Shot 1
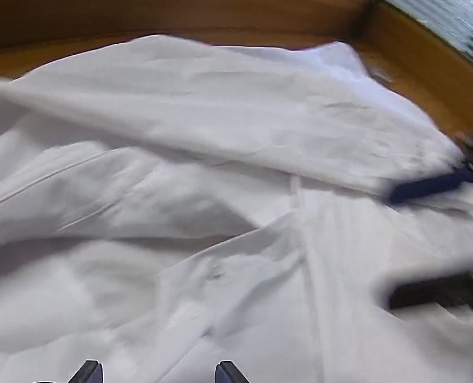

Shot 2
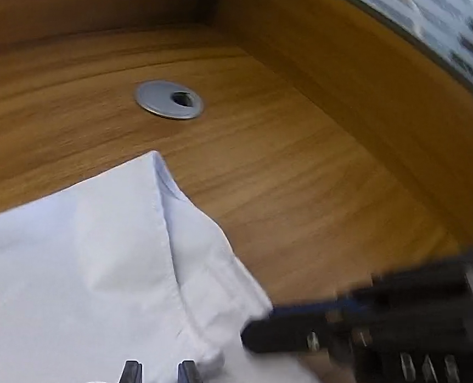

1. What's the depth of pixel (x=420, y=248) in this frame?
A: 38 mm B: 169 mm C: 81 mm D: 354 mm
D
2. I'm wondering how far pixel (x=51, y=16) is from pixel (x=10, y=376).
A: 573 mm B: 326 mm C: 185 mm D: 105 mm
B
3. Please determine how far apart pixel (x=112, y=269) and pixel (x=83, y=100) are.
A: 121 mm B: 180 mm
B
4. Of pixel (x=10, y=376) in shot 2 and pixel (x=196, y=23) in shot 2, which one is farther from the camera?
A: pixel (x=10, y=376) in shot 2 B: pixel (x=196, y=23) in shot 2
B
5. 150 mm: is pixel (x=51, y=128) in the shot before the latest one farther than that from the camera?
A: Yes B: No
A
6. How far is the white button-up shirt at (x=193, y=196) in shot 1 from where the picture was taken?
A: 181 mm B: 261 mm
B
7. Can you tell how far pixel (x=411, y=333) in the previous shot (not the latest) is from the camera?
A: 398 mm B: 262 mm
B
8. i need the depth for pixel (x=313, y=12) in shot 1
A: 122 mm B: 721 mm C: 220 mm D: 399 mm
B
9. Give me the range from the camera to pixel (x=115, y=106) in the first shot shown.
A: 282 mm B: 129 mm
A
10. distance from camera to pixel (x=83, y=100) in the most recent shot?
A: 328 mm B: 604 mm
A
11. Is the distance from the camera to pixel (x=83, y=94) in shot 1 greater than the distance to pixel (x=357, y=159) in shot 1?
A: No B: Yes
A
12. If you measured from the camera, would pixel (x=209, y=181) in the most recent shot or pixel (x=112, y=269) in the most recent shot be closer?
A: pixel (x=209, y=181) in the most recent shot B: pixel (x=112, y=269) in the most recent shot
B
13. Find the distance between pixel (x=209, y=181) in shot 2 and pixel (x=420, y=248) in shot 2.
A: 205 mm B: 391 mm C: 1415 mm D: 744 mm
A
